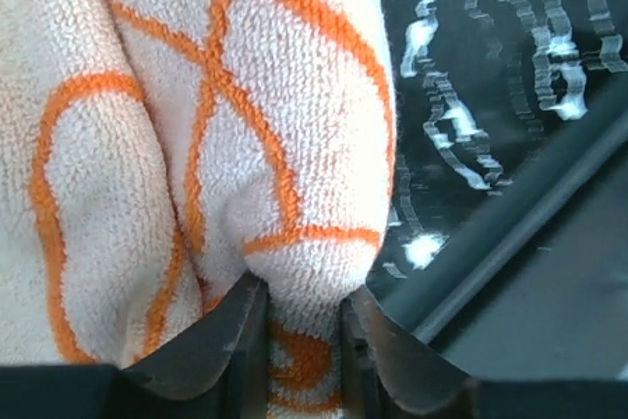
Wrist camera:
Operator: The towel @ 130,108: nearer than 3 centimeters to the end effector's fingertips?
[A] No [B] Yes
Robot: [A] No
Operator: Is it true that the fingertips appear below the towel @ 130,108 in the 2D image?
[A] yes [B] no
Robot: [A] yes
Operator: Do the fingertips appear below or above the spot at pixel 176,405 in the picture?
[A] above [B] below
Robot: [A] above
